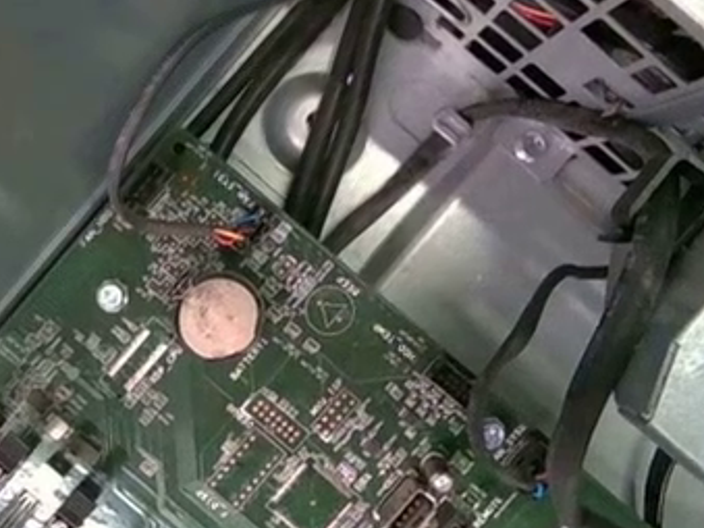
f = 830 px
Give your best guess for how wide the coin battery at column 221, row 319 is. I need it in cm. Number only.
1.9

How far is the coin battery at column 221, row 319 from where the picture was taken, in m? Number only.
0.202

